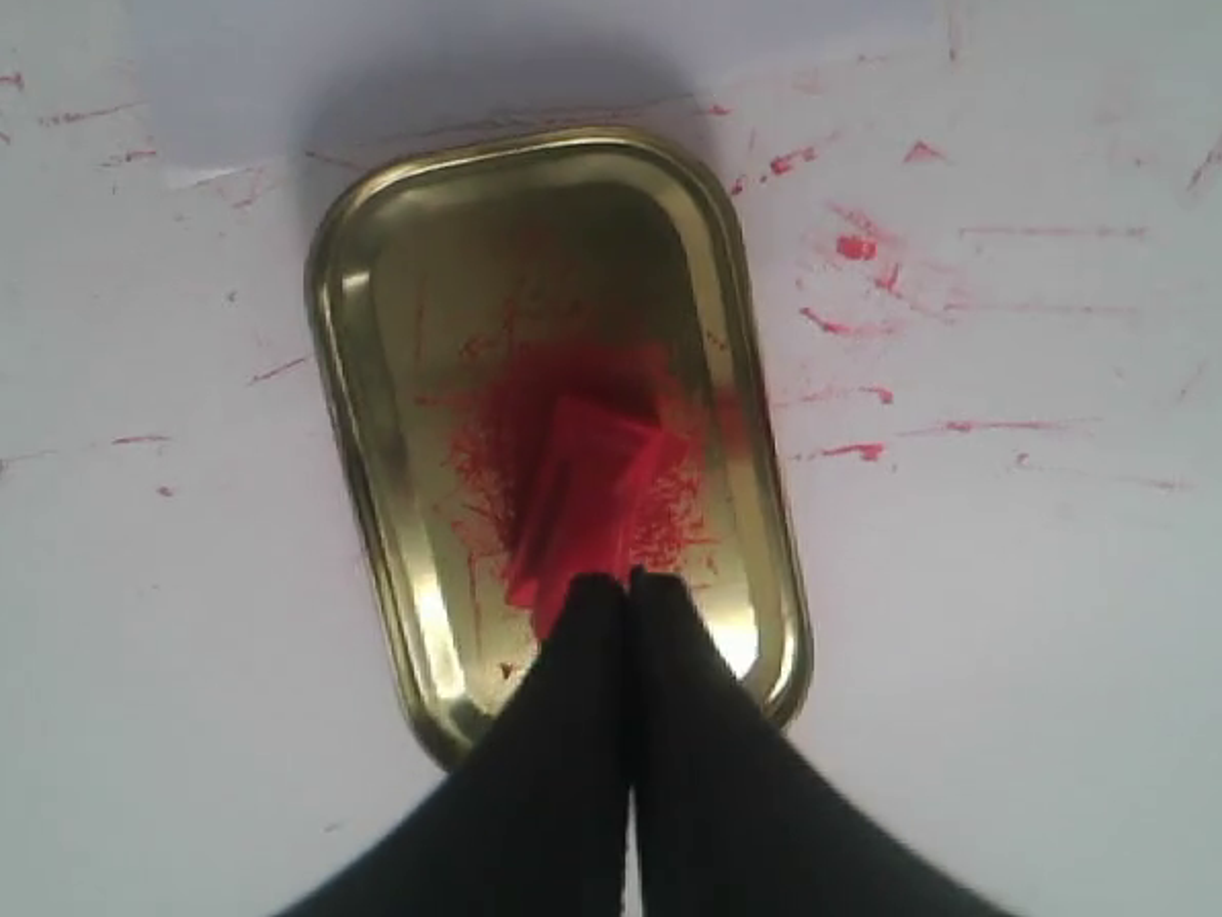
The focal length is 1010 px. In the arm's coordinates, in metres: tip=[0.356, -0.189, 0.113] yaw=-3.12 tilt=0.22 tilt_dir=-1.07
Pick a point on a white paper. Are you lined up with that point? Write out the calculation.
White paper: pixel (283, 44)
Spot straight below the gripper: (660, 480)
Error right in the image ≈ -0.075 m
Error up in the image ≈ 0.083 m
Image right, in the arm's axes = (cos(yaw), sin(yaw)) = (cos(-3.12), sin(-3.12)) = (-1.000, -0.022)
Image up, in the arm's axes = (-sin(yaw), cos(yaw)) = (0.022, -1.000)
Move = error right × image right + error up × image up = -0.075 × (-1.000, -0.022) + 0.083 × (0.022, -1.000) = (0.077, -0.081) m
Goal = tip + move = (0.356, -0.189) + (0.077, -0.081) = (0.433, -0.270) m
Length of the move = √(0.077² + (-0.081)²) = 0.112 m
Lined up (within 0.02 m)? 0.112 ≥ 0.02, so no
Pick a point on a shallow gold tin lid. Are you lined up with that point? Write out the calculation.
Shallow gold tin lid: pixel (466, 255)
Spot straight below the gripper: (660, 480)
Error right in the image ≈ -0.040 m
Error up in the image ≈ 0.042 m
Image right, in the arm's axes = (cos(yaw), sin(yaw)) = (cos(-3.12), sin(-3.12)) = (-1.000, -0.022)
Image up, in the arm's axes = (-sin(yaw), cos(yaw)) = (0.022, -1.000)
Move = error right × image right + error up × image up = -0.040 × (-1.000, -0.022) + 0.042 × (0.022, -1.000) = (0.041, -0.041) m
Goal = tip + move = (0.356, -0.189) + (0.041, -0.041) = (0.397, -0.230) m
Length of the move = √(0.041² + (-0.041)²) = 0.058 m
Lined up (within 0.02 m)? 0.058 ≥ 0.02, so no
